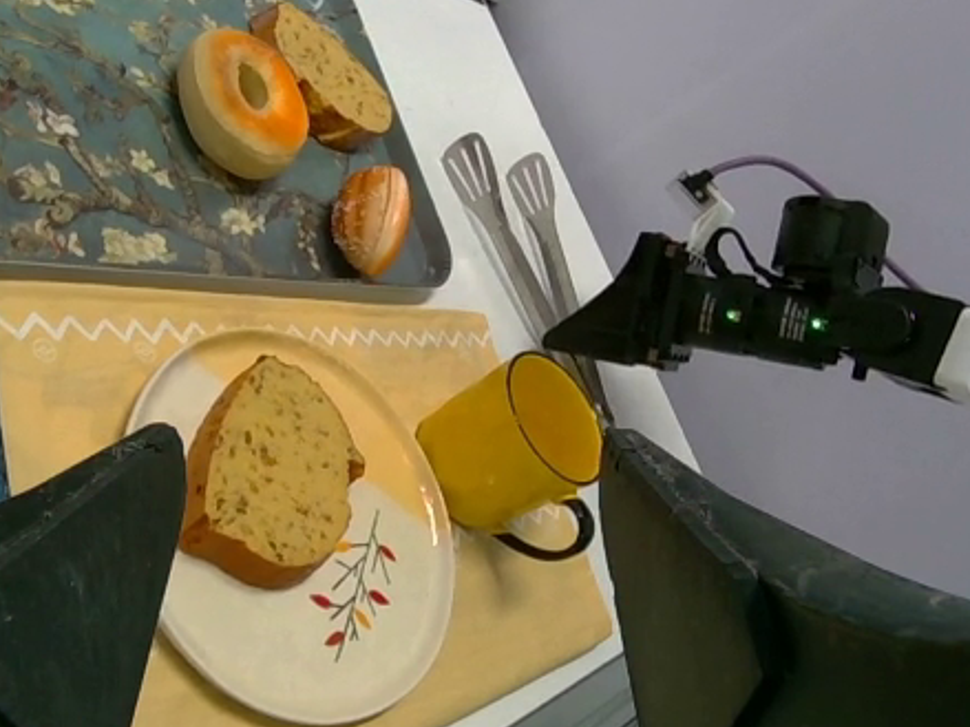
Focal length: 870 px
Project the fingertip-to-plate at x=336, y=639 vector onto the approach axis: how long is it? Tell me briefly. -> 3.0 inches or so.
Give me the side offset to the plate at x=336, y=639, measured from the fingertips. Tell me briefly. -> Around 1.4 inches left.
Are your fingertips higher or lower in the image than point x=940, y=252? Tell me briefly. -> The fingertips are lower in the image.
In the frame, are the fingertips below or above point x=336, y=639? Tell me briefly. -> The fingertips appear above point x=336, y=639 in the frame.
